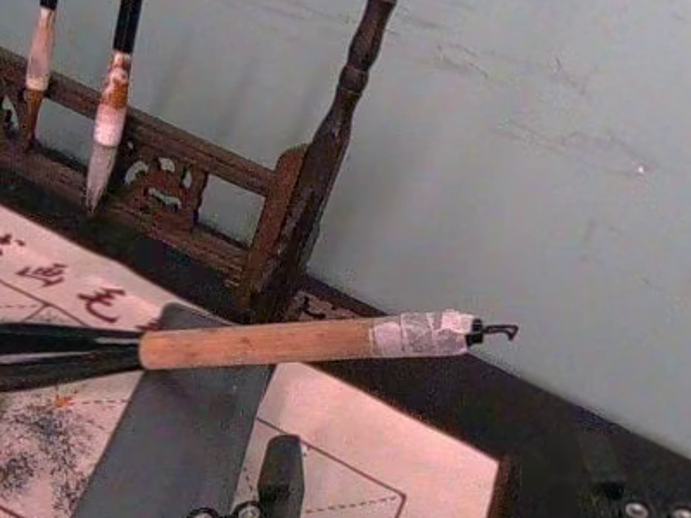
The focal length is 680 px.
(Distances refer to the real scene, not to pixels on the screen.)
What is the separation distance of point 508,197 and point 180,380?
0.232 m

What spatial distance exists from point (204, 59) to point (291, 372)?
21.1cm

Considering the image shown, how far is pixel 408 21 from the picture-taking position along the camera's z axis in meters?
0.385

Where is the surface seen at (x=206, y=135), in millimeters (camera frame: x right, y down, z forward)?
(-92, -83, 461)

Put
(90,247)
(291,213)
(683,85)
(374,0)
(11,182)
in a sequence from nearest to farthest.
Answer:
(374,0) < (291,213) < (683,85) < (90,247) < (11,182)

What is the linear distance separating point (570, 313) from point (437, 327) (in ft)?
0.754

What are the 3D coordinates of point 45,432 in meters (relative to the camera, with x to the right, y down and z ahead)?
(-0.123, 0.071, 0.292)

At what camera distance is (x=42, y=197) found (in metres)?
0.434

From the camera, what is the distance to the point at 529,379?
1.452 ft

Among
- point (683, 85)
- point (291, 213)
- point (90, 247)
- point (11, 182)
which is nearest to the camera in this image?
point (291, 213)

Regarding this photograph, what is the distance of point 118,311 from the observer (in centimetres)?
36.9

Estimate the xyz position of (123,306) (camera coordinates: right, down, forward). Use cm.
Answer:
(-11.7, 2.5, 37.3)

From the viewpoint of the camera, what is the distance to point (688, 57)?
0.339m

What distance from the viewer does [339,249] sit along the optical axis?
458 mm

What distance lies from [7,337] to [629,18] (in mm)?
323

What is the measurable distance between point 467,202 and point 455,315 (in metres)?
0.207

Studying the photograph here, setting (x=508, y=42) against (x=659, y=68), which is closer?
(x=659, y=68)

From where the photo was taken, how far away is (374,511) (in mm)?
307

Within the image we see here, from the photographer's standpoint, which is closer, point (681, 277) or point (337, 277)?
point (681, 277)

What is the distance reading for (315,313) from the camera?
0.422m

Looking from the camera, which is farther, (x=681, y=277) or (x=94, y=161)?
(x=681, y=277)

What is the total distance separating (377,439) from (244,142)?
216 millimetres

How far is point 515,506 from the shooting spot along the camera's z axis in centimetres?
33.5
